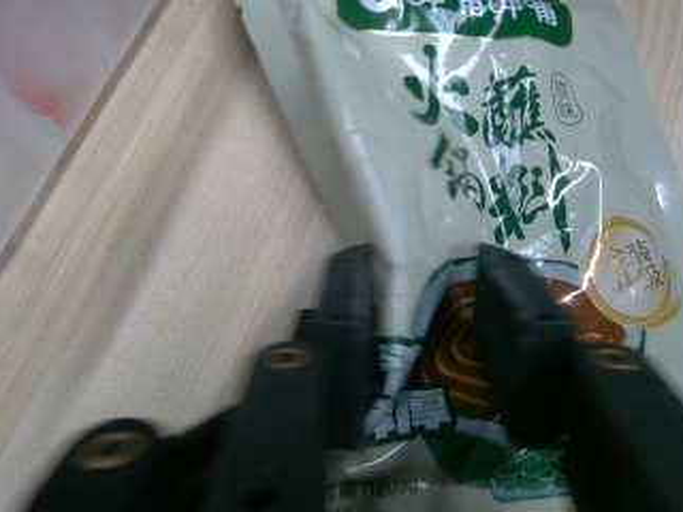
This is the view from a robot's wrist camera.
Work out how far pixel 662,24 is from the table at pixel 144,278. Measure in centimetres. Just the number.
18.7
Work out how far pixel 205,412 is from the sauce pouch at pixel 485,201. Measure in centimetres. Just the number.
7.9
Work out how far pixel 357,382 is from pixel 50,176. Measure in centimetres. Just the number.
9.9
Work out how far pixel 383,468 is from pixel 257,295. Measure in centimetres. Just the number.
5.3
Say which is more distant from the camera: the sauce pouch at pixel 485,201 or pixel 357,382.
sauce pouch at pixel 485,201
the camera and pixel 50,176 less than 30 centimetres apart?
yes
